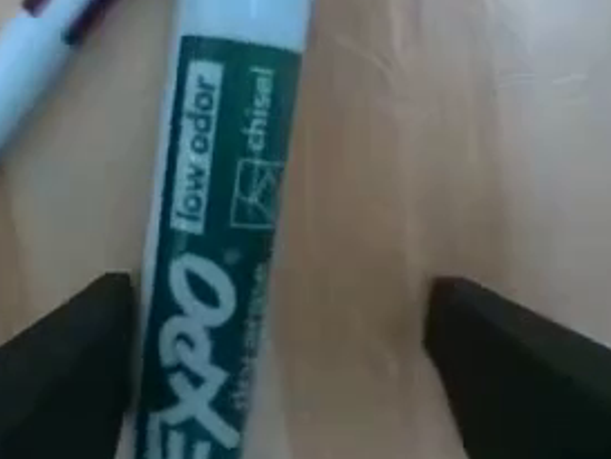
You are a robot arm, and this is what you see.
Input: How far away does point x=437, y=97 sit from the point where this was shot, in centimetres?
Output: 10.0 cm, roughly.
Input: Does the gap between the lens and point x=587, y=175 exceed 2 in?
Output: Yep.
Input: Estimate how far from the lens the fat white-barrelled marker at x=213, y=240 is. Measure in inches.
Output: Somewhere near 3.1 in.
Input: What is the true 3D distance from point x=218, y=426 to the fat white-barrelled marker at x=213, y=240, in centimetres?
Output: Roughly 2.1 cm in a straight line.
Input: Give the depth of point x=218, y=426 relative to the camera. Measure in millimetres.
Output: Approximately 83 mm.
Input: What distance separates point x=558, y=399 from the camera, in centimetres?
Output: Point x=558, y=399 sits about 7.8 cm away.
